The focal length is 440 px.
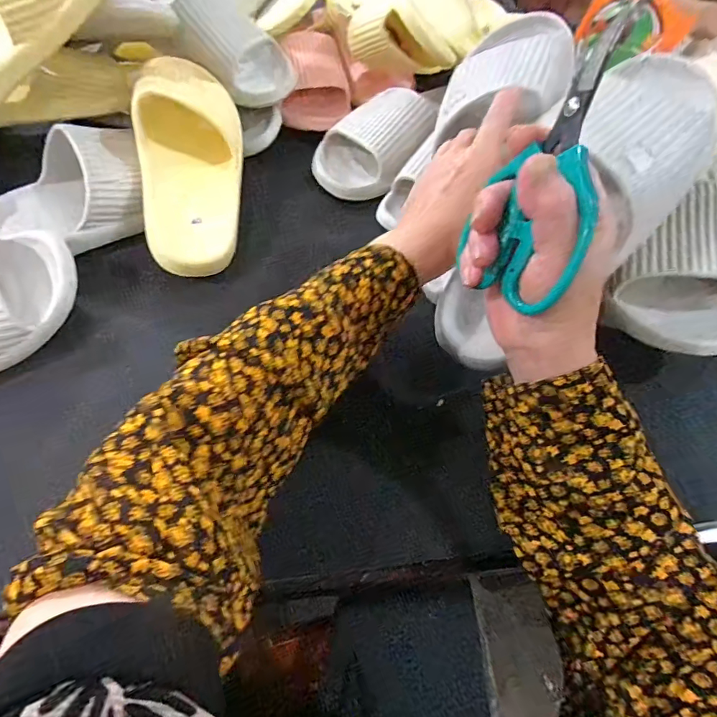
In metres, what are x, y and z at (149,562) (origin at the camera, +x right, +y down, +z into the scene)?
(-0.076, 0.074, 0.152)

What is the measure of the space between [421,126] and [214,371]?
0.381 metres

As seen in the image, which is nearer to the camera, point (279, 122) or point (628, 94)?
point (628, 94)

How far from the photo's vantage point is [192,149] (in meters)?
0.428

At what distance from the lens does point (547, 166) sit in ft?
0.714

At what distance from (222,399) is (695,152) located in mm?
355

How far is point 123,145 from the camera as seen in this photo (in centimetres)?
42.3

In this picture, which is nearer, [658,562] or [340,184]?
[658,562]

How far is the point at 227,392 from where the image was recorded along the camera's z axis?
8.56 inches

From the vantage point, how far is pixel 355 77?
0.593 m

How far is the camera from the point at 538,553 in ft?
0.904

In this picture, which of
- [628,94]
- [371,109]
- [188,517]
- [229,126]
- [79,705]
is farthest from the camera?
[371,109]

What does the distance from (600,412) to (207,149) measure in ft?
1.358

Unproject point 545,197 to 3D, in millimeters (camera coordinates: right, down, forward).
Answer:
(91, -79, 224)

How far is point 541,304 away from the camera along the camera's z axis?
9.62 inches

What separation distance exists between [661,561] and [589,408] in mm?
95

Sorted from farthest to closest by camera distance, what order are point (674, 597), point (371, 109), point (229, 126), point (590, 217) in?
point (371, 109), point (229, 126), point (674, 597), point (590, 217)

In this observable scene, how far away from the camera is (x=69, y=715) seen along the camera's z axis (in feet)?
0.357

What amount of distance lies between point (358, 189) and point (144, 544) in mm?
418

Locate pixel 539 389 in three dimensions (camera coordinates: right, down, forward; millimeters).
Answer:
(108, 19, 272)

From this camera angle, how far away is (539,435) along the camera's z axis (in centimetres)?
27.9

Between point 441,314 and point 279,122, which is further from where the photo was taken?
point 279,122

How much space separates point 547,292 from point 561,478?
113mm
